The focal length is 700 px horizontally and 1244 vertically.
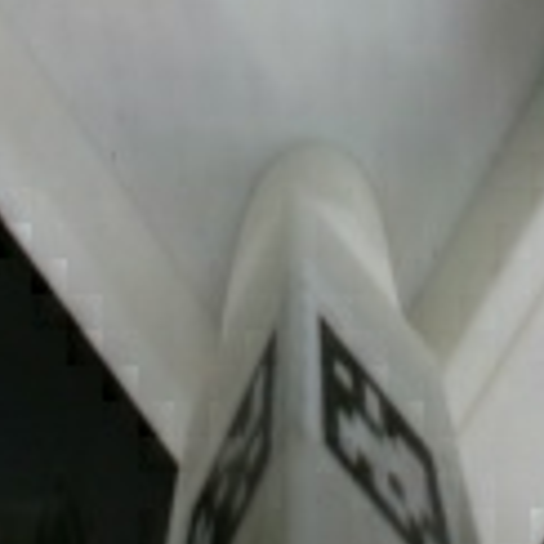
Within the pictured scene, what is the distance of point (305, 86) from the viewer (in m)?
0.144

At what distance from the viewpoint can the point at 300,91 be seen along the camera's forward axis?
14.4cm

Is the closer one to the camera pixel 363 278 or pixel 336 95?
pixel 363 278

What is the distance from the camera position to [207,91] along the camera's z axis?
5.73 inches

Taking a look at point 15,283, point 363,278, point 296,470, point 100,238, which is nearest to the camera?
point 296,470

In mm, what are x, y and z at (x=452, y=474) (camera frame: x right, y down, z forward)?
(25, 16, 96)

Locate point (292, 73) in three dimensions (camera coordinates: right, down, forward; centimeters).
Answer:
(0.4, -2.3, 14.4)

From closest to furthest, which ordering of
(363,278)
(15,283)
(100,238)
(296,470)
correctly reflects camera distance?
1. (296,470)
2. (363,278)
3. (100,238)
4. (15,283)

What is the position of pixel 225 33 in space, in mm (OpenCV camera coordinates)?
(-10, -27, 143)

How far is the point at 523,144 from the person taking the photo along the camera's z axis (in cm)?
13.6

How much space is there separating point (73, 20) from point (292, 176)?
4.8 centimetres

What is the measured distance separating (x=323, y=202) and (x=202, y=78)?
32 mm

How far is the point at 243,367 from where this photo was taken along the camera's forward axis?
0.325 ft

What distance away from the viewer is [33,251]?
0.412 ft

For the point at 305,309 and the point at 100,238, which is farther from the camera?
the point at 100,238

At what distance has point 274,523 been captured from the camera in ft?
0.232

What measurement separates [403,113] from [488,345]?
1.35 inches

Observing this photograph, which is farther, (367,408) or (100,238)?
(100,238)

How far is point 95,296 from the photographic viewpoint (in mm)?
127

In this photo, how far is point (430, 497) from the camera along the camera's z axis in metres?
0.088

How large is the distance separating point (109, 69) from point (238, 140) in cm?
2.7

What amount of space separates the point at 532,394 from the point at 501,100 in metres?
0.036
